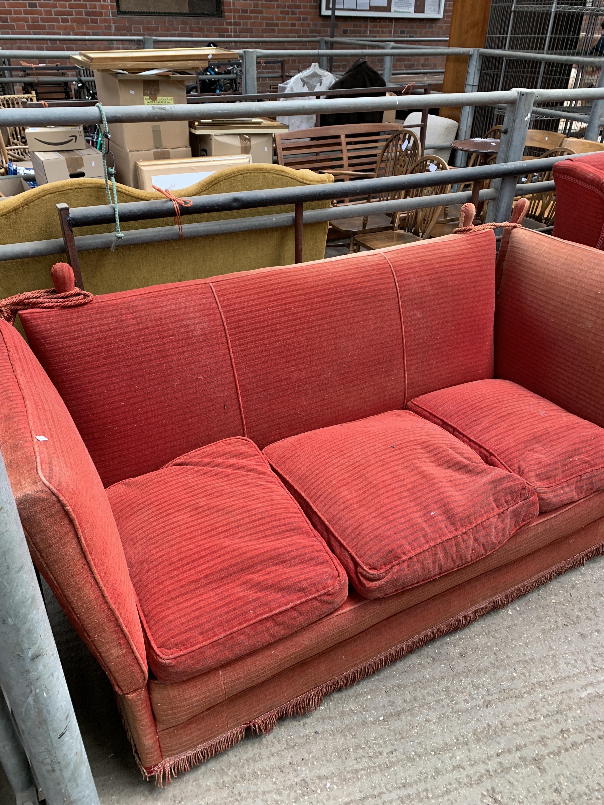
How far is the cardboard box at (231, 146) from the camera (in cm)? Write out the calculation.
Edge pixels: (190, 145), (272, 147)
Physical span ≈ 36.7 cm
Span in pixels = √((272 - 190)² + (147 - 145)²) = 82 px
Focal length ≈ 620 px
Depth = focal length × physical span / span in pixels = 620 × 36.7 / 82 = 277.5 cm
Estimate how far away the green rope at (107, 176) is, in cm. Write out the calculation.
Edge pixels: (99, 102), (114, 250)
Physical span ≈ 39.1 cm
Span in pixels = √((114 - 99)² + (250 - 102)²) = 149 px
Depth = focal length × physical span / span in pixels = 620 × 39.1 / 149 = 162.7 cm
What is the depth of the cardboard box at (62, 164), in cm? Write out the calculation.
Edge pixels: (33, 168), (102, 160)
Physical span ≈ 28.6 cm
Span in pixels = √((102 - 33)² + (168 - 160)²) = 69 px
Depth = focal length × physical span / span in pixels = 620 × 28.6 / 69 = 257.0 cm
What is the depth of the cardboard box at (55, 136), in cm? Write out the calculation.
Edge pixels: (26, 139), (84, 137)
Physical span ≈ 24.4 cm
Span in pixels = √((84 - 26)² + (139 - 137)²) = 58 px
Depth = focal length × physical span / span in pixels = 620 × 24.4 / 58 = 260.8 cm
